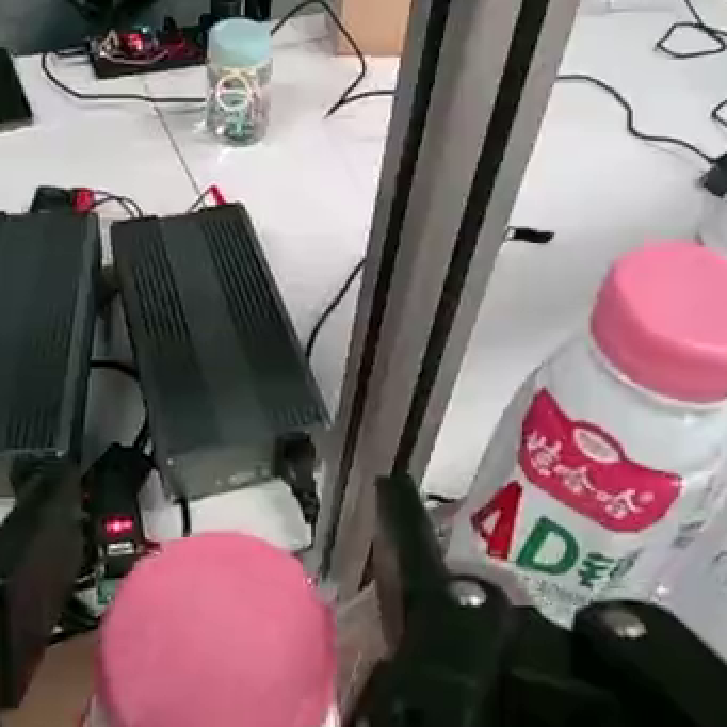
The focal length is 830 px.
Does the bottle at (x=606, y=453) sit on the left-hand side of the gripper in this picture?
No.
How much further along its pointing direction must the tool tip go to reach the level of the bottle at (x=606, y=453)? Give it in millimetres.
55 mm.
